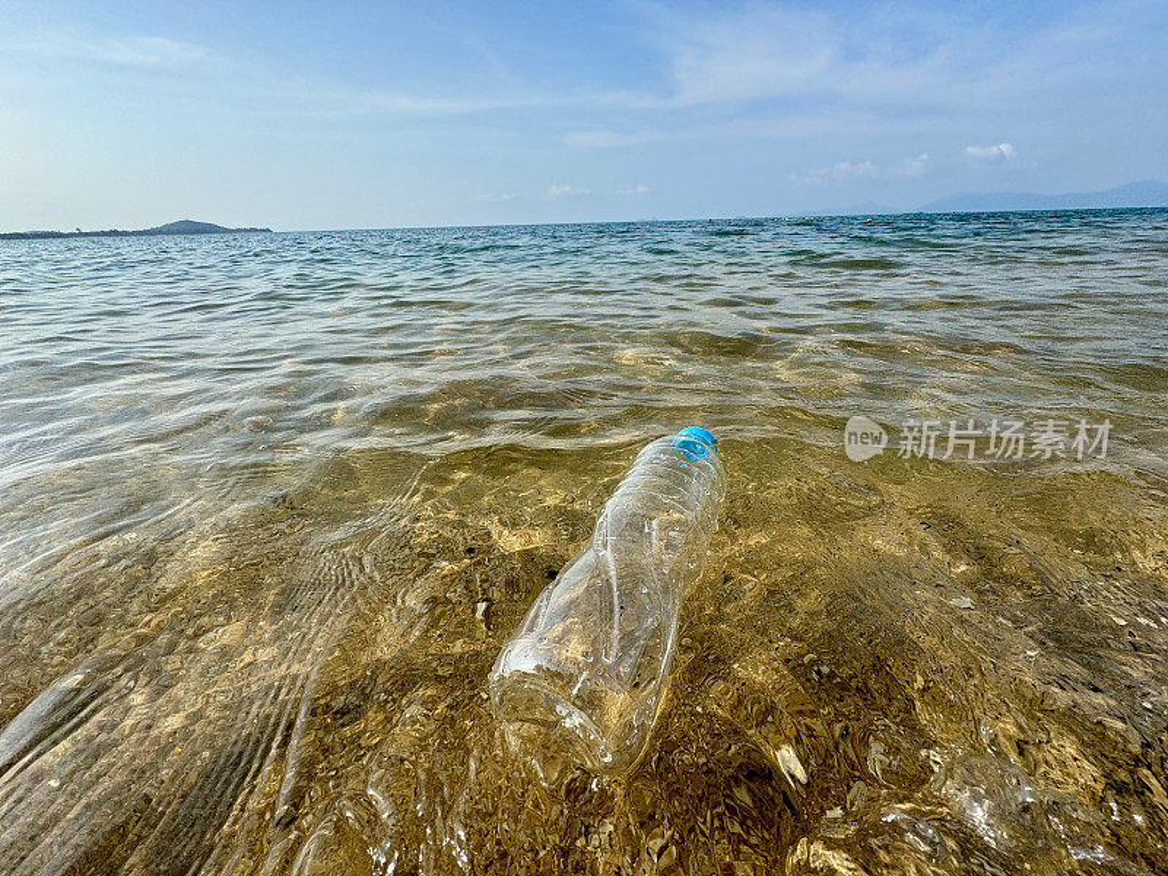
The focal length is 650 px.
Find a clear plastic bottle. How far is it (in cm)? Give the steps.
Location: (611, 616)
Edge pixels: (538, 771), (704, 429)
Size in the image = √((704 − 538)² + (771 − 429)²) = 380 px
Real size ≈ 17.0 cm
Depth = focal length × real size ÷ size in the image = 650 × 17.0 ÷ 380 = 29.1 cm
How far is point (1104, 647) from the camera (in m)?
0.254
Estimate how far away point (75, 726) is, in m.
0.237
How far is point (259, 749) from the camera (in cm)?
22.9
